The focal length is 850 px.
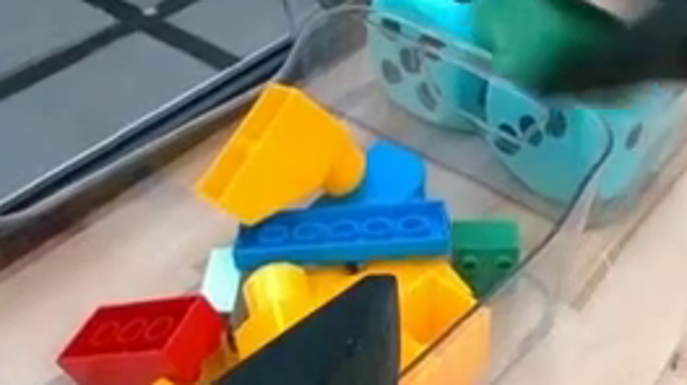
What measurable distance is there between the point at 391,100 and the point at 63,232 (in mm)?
202

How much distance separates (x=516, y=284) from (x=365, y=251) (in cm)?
8.9

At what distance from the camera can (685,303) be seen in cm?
40.8

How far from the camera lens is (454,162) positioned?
0.50m

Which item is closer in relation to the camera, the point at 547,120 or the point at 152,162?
the point at 547,120

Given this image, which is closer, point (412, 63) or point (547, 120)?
point (547, 120)

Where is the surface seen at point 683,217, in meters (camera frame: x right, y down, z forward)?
(0.193, 0.014, 0.455)

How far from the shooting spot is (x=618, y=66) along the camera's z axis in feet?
0.77

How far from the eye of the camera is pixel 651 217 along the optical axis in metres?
0.46

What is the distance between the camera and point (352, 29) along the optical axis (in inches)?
21.47

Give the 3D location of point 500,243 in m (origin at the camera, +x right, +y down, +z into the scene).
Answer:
(0.077, 0.024, 0.401)

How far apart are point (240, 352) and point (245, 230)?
65 mm

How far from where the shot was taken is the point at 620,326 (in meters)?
0.40

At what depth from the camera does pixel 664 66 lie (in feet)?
0.77

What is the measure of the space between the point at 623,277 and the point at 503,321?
7.2 cm

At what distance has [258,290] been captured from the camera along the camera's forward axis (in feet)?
1.19

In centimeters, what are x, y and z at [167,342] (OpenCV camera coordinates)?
(-6.9, 6.0, 36.1)

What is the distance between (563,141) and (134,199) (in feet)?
0.78

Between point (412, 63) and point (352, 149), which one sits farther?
point (412, 63)

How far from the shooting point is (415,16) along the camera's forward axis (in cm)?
48.6

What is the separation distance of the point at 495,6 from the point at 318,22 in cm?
29.1
